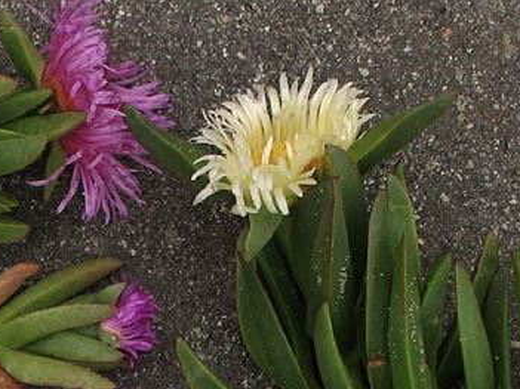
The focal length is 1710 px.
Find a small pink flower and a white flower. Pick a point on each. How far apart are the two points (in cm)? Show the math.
Small pink flower: at (100, 104), depth ~ 67.7 cm
White flower: at (276, 141), depth ~ 65.1 cm
Difference across the image ~ 6.9 cm
Depth difference = 67.7 - 65.1 = 2.6 cm
Straight-line distance = sqrt(difference across the image**2 + depth difference**2) = sqrt(6.9**2 + 2.6**2) = 7.4 cm
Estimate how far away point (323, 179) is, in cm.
66.1
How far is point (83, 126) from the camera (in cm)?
68.3
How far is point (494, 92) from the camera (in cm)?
71.6
